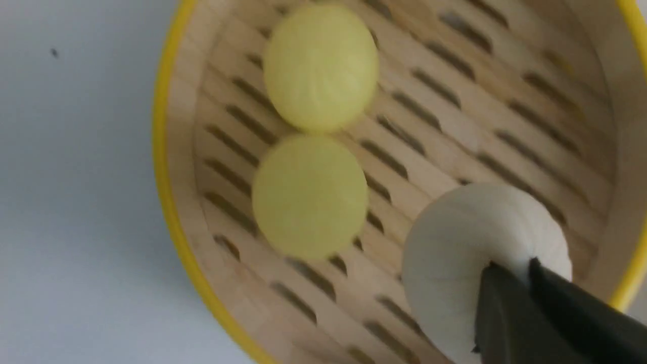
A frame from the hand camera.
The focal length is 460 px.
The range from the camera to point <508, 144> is 9.0 inches.
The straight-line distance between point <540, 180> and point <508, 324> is 6.1 inches.
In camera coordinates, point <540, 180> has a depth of 8.7 inches.
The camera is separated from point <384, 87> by 9.2 inches.
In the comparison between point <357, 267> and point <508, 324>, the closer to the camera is point <508, 324>.
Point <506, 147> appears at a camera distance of 8.9 inches.
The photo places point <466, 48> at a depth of 9.0 inches.
